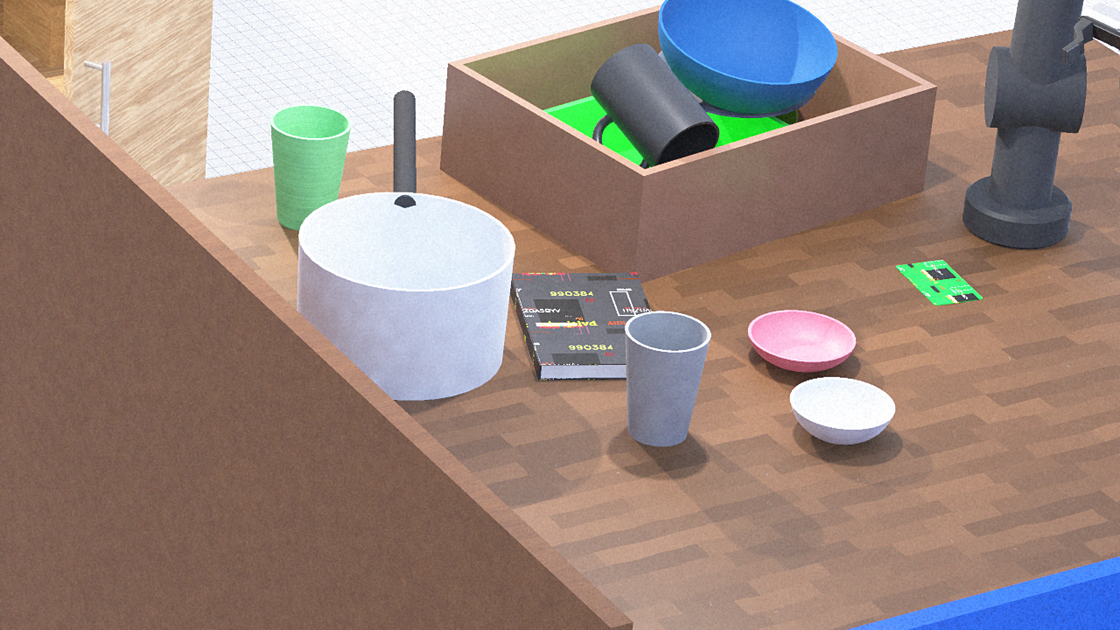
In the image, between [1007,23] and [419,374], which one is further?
[1007,23]

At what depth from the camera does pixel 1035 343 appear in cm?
397.4

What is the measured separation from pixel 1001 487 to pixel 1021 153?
20.37 inches

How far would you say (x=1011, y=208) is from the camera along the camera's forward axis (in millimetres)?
4153

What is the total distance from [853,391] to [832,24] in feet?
10.289

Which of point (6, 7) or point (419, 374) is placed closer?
point (419, 374)

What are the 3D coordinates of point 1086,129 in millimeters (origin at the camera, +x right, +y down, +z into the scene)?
(565, -199, 4420)

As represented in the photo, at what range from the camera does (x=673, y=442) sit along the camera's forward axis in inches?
147.19

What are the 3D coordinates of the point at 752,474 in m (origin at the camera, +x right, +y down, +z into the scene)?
(0.173, 0.144, 3.706)

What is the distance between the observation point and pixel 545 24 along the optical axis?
6.801 metres

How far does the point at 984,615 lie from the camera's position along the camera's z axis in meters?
3.298

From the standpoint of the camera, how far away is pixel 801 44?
424.7 cm

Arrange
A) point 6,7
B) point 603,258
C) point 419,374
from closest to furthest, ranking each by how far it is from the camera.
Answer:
1. point 419,374
2. point 603,258
3. point 6,7

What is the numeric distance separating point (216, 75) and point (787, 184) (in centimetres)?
254.8

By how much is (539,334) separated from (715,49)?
1.688 ft

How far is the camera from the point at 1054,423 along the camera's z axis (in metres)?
3.835

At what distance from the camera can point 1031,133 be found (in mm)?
4113

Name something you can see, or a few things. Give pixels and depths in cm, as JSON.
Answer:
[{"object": "book", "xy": [577, 321], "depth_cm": 390.3}, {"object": "bowl", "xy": [801, 340], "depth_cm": 393.0}]
